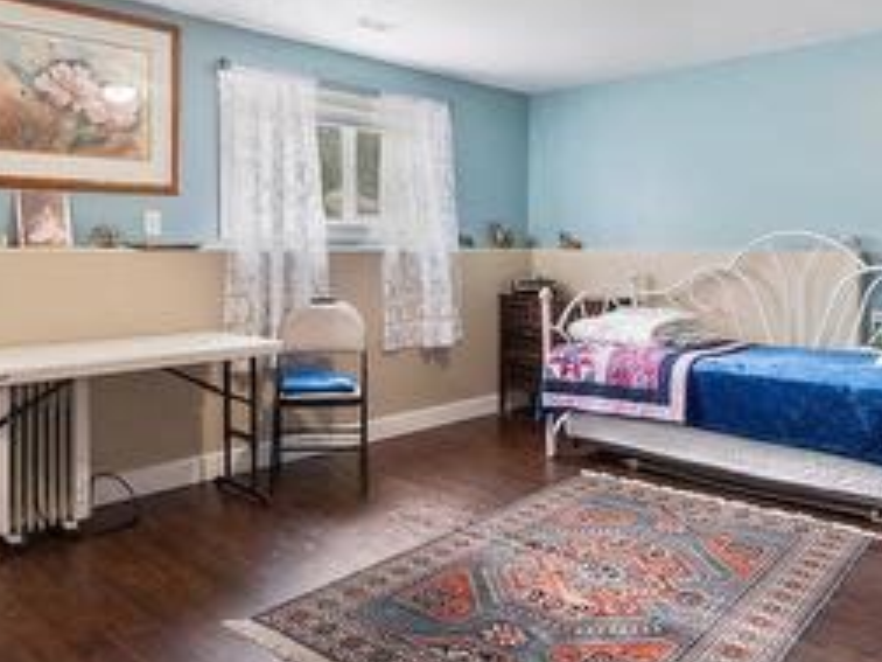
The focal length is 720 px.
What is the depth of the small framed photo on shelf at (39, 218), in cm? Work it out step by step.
Edges: (14, 218), (71, 218)
True size ≈ 24.1 cm
Size in the image = 71 − 14 = 57 px
Depth = focal length × true size / size in the image = 720 × 24.1 / 57 = 304.4 cm
